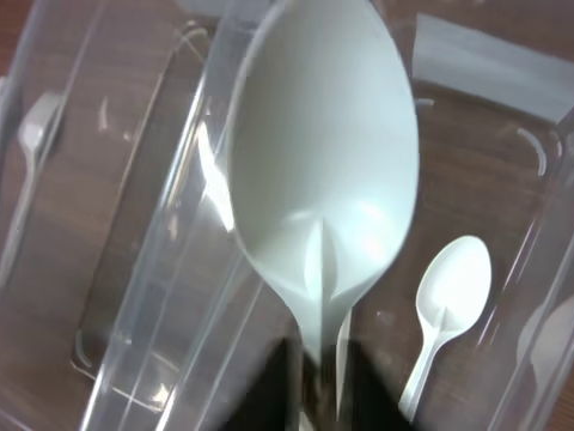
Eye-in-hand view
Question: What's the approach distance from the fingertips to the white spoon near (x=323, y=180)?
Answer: ~0.8 centimetres.

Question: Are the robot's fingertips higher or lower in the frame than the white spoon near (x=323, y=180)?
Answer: Lower.

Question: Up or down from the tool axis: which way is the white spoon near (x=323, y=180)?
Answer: Up.

